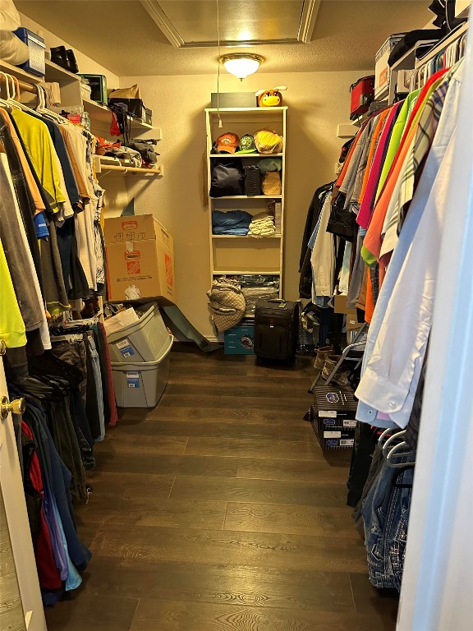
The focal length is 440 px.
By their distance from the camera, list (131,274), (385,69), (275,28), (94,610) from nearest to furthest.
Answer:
(94,610), (385,69), (275,28), (131,274)

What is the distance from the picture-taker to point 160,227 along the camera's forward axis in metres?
3.62

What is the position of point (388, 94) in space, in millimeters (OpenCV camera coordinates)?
(790, -1154, 2289)

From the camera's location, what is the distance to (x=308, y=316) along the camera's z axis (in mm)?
3930

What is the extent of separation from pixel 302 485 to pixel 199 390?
1308mm

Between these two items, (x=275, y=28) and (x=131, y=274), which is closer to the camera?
(x=275, y=28)

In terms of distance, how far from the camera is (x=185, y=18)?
2.55 metres

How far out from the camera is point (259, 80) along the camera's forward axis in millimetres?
3859

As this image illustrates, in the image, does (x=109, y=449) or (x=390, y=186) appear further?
(x=109, y=449)

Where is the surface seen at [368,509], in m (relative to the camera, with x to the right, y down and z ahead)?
(0.47, 0.69, 1.56)

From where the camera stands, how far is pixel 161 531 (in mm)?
1967

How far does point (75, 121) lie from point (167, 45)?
1165 mm

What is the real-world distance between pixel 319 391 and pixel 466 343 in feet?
6.58

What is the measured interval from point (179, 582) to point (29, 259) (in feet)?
4.35

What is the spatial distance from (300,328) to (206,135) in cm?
194

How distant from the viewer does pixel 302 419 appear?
2.94 meters

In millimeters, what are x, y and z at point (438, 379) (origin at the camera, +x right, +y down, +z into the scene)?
(335, 106, 729)

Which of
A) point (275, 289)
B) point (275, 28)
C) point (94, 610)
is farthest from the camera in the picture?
point (275, 289)

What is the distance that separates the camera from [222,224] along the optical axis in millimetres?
3994

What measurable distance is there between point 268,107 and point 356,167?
2107 millimetres

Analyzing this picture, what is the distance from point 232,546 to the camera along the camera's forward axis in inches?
73.9

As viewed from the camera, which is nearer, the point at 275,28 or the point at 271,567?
the point at 271,567

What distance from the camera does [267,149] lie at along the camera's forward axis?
3.67 meters
